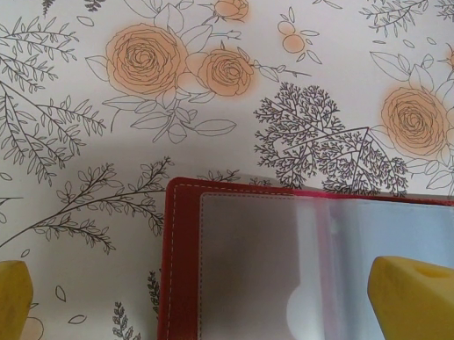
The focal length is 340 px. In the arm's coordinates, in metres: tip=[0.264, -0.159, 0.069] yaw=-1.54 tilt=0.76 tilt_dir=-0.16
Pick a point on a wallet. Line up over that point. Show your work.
Wallet: at (265, 264)
Where the gripper would land: (180, 267)
Gap right in the picture ≈ 0.037 m
Gap up in the picture ≈ 0.000 m
Picture right, in the arm's axes = (cos(yaw), sin(yaw)) = (cos(-1.54), sin(-1.54)) = (0.031, -1.000)
Picture up, in the arm's axes = (-sin(yaw), cos(yaw)) = (1.000, 0.031)
Move = gap right × picture right + gap up × picture up = 0.037 × (0.031, -1.000) + 0.000 × (1.000, 0.031) = (0.001, -0.037) m
New position = tip + move = (0.264, -0.159) + (0.001, -0.037) = (0.265, -0.196) m
Length of the move = √(0.001² + (-0.037)²) = 0.037 m
Lined up before moving (within 0.02 m)? 0.037 ≥ 0.02, so no
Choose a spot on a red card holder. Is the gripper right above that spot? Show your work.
Red card holder: at (177, 328)
Where the gripper would land: (180, 267)
Gap right in the picture ≈ -0.001 m
Gap up in the picture ≈ -0.022 m
Picture right, in the arm's axes = (cos(yaw), sin(yaw)) = (cos(-1.54), sin(-1.54)) = (0.031, -1.000)
Picture up, in the arm's axes = (-sin(yaw), cos(yaw)) = (1.000, 0.031)
Move = gap right × picture right + gap up × picture up = -0.001 × (0.031, -1.000) + (-0.022) × (1.000, 0.031) = (-0.022, 0.000) m
New position = tip + move = (0.264, -0.159) + (-0.022, 0.000) = (0.242, -0.159) m
Length of the move = √((-0.022)² + 0.000²) = 0.022 m
Lined up (within 0.02 m)? 0.022 ≥ 0.02, so no
